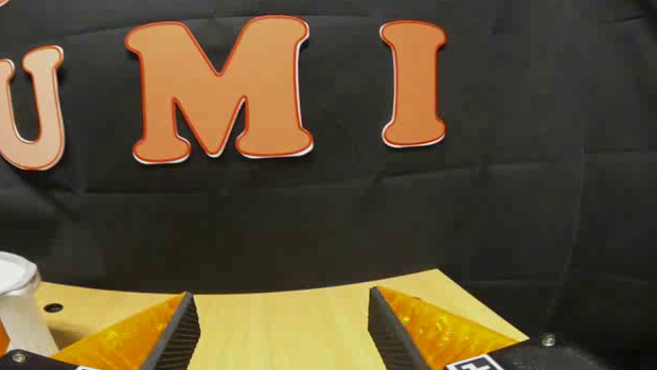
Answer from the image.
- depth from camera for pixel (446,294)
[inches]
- Somewhere near 27.6 in.
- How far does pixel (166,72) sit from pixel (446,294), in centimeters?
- I'd say 76.6 cm.
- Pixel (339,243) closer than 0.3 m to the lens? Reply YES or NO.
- NO
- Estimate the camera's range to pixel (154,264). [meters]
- I'd say 0.621 m.
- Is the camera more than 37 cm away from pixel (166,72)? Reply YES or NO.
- YES
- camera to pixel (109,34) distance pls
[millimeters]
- Roughly 463 mm.
